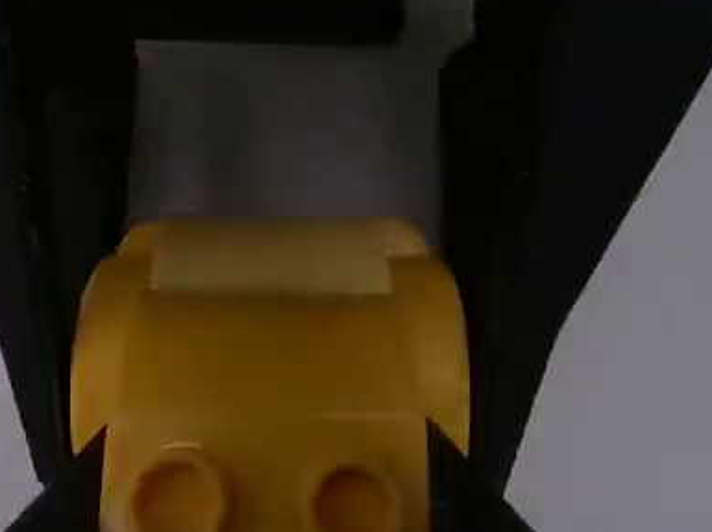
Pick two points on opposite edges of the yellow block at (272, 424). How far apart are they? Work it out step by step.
True size ≈ 4.8 cm
Endpoints: (73, 424), (468, 424)
Apparent size = 468 − 73 = 395 px
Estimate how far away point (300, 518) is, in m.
0.070
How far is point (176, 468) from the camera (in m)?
0.072
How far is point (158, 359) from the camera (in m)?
0.081
